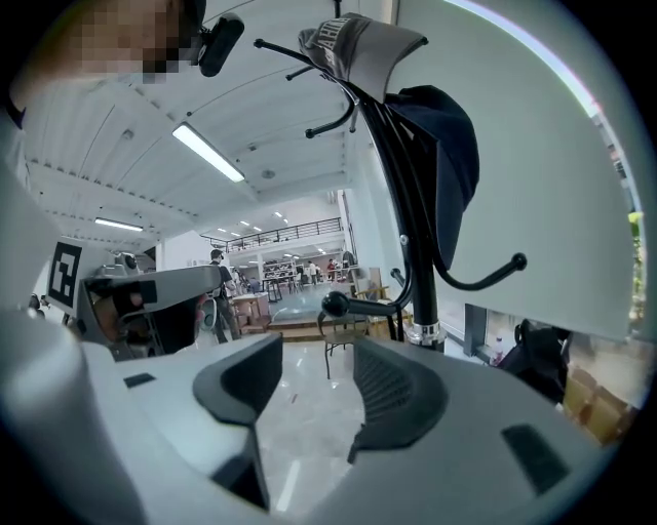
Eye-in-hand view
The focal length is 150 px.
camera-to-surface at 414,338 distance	17 cm.
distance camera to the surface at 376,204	171 cm.
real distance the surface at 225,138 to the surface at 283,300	317 cm.
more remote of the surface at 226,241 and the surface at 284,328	The surface at 226,241.
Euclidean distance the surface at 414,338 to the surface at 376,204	181 cm.
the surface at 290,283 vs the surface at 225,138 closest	The surface at 225,138.
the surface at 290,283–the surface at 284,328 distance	106 cm.
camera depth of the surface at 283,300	345 cm.
